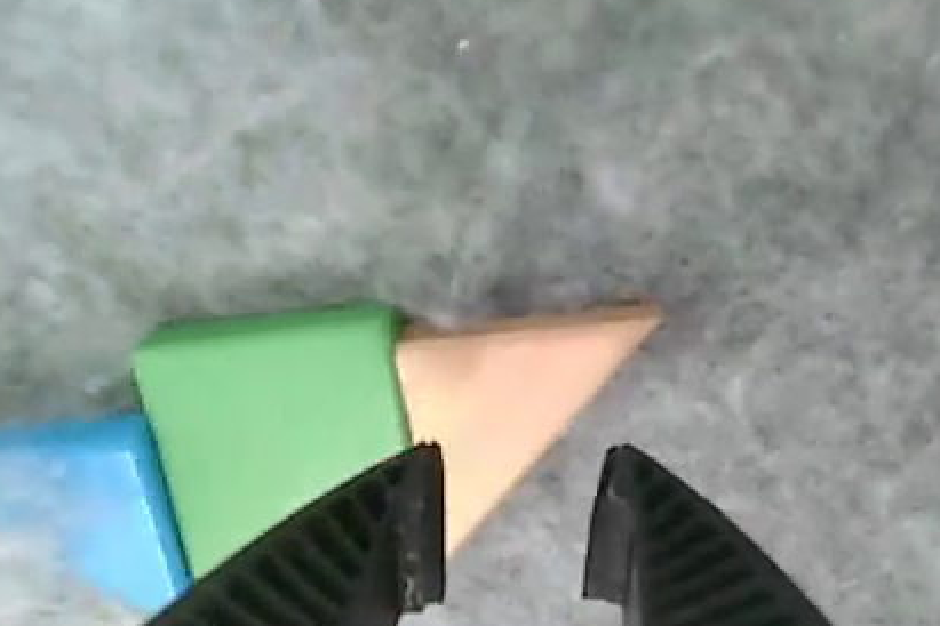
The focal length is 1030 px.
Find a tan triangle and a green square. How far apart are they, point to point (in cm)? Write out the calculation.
Tan triangle: pixel (522, 378), depth ≈ 13.5 cm
Green square: pixel (271, 428), depth ≈ 14.0 cm
Difference in the image plane ≈ 3.5 cm
Depth difference = 14.0 - 13.5 = 0.5 cm
Total distance = √(difference in the image plane² + depth difference²) = √(3.5² + 0.5²) = 3.5 cm
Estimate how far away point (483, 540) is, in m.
0.15
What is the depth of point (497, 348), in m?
0.13
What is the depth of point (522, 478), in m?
0.15
